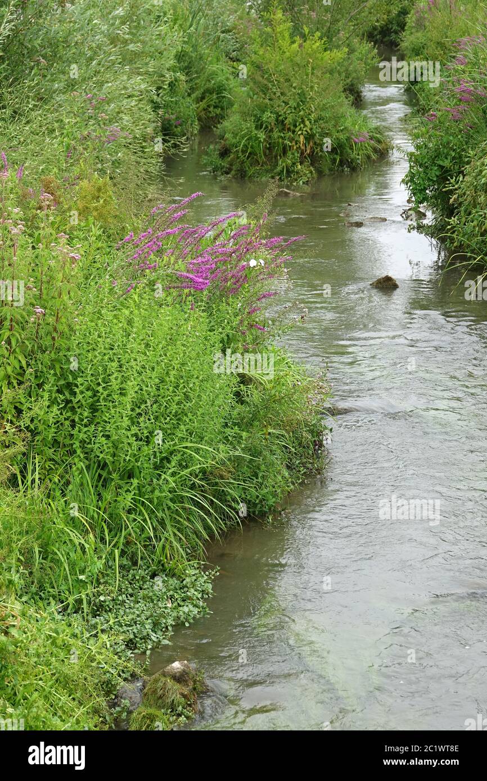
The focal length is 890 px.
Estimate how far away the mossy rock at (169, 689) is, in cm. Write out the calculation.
Edge pixels: (142, 693), (190, 693)
True size ~ 22.5 cm
Apparent size = 190 - 142 = 48 px
Depth = focal length * true size / apparent size = 890 * 22.5 / 48 = 417.2 cm
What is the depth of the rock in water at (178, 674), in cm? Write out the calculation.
Edge pixels: (161, 672), (194, 672)
True size ~ 16.3 cm
Apparent size = 194 - 161 = 33 px
Depth = focal length * true size / apparent size = 890 * 16.3 / 33 = 439.6 cm
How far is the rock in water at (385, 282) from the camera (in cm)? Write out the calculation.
Edge pixels: (369, 284), (398, 285)
True size ~ 35.0 cm
Apparent size = sqrt((398 - 369)**2 + (285 - 284)**2) = 29 px
Depth = focal length * true size / apparent size = 890 * 35.0 / 29 = 1074.1 cm
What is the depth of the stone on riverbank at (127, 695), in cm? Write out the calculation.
Edge pixels: (132, 681), (132, 711)
True size ~ 14.4 cm
Apparent size = 711 - 681 = 30 px
Depth = focal length * true size / apparent size = 890 * 14.4 / 30 = 427.2 cm
